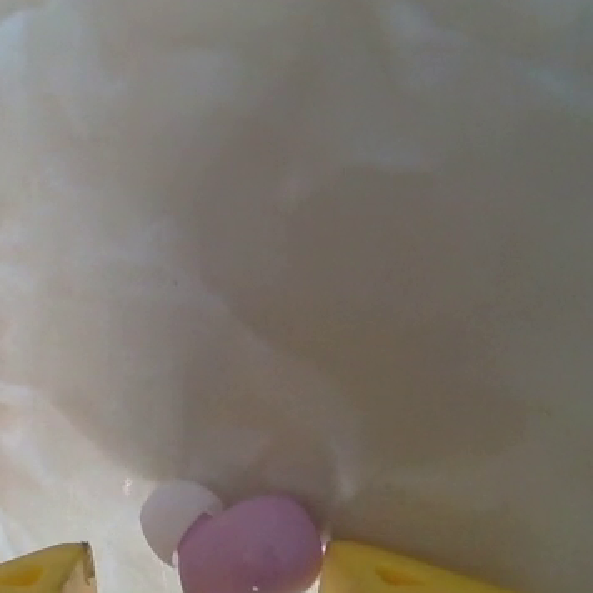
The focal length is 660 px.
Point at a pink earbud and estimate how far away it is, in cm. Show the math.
Position in the image: (249, 558)
Edge pixels: (179, 574), (292, 498)
Span in the image = sqrt((292 - 179)**2 + (574 - 498)**2) = 136 px
Real span ~ 1.9 cm
Depth = focal length * real span / span in the image = 660 * 1.9 / 136 = 9.2 cm
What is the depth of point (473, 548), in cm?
8.2
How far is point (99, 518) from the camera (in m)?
0.11
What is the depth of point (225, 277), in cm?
8.9
